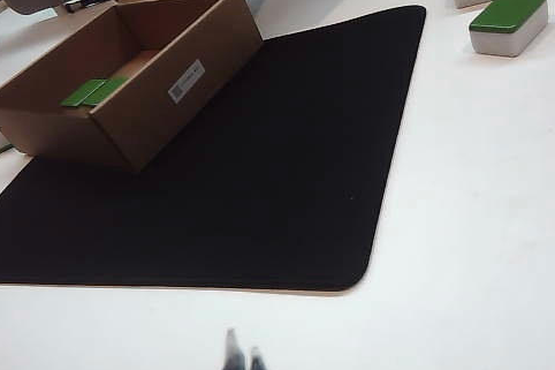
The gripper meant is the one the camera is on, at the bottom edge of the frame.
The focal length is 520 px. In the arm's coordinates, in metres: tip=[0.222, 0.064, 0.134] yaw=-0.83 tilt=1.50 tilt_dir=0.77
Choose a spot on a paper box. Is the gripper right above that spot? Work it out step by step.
Paper box: pixel (138, 77)
Going straight down, the gripper lands: below the image
Gap right in the image ≈ -0.143 m
Gap up in the image ≈ 0.300 m
Image right, in the arm's axes = (cos(yaw), sin(yaw)) = (cos(-0.83), sin(-0.83)) = (0.675, -0.738)
Image up, in the arm's axes = (-sin(yaw), cos(yaw)) = (0.738, 0.675)
Move = gap right × image right + gap up × image up = -0.143 × (0.675, -0.738) + 0.300 × (0.738, 0.675) = (0.125, 0.308) m
Target = tip + move = (0.222, 0.064) + (0.125, 0.308) = (0.347, 0.372) m
Length of the move = √(0.125² + 0.308²) = 0.332 m
Lined up (within 0.02 m)? 0.332 ≥ 0.02, so no
